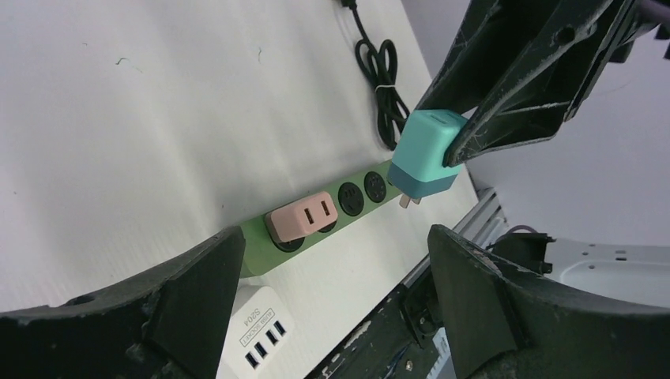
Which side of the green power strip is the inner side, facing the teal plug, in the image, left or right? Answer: Right.
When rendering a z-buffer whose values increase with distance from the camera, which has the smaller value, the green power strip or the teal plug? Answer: The teal plug.
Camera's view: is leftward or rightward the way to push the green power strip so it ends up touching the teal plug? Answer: Rightward.
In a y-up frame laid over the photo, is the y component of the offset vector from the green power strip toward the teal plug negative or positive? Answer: Positive.
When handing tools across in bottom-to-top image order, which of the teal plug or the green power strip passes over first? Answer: The green power strip.
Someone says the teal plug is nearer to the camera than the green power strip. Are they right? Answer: Yes.
